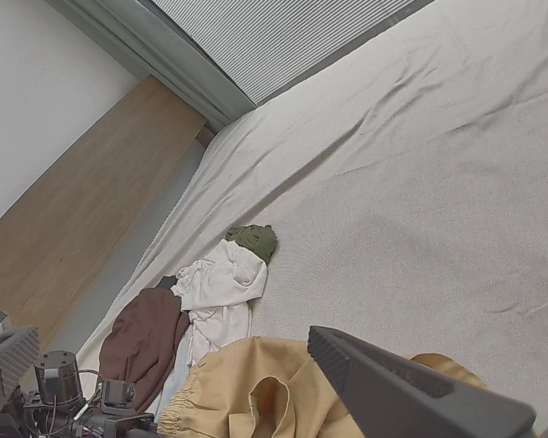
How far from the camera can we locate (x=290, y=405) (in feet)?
0.90

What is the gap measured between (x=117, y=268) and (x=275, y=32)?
3.856ft

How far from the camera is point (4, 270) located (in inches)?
25.55

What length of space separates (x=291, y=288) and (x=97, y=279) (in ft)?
2.47

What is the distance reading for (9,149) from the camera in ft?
2.44

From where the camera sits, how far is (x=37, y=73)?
34.00 inches

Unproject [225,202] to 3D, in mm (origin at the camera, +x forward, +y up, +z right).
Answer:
(865, 48, -143)

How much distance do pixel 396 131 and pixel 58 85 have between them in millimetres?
1283

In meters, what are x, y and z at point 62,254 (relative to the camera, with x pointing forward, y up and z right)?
(0.804, -0.140, -0.697)

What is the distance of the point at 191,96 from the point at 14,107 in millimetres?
828

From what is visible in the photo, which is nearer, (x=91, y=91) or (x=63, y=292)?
(x=63, y=292)

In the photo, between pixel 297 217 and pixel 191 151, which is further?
pixel 191 151

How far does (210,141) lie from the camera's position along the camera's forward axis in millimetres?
1480

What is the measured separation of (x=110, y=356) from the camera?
570mm

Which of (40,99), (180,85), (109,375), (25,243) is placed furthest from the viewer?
(180,85)

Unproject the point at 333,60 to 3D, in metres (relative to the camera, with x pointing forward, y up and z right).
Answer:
(1.182, 0.659, 0.289)

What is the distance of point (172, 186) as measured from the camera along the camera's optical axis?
1249 millimetres

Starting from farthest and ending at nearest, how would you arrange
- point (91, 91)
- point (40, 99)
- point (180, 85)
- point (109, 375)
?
point (180, 85) > point (91, 91) > point (40, 99) > point (109, 375)

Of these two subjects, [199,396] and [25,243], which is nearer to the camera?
[199,396]

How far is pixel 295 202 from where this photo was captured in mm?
651

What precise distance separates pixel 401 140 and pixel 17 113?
1.27 metres

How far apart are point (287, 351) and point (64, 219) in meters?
0.89

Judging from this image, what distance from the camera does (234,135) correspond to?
1.24 metres
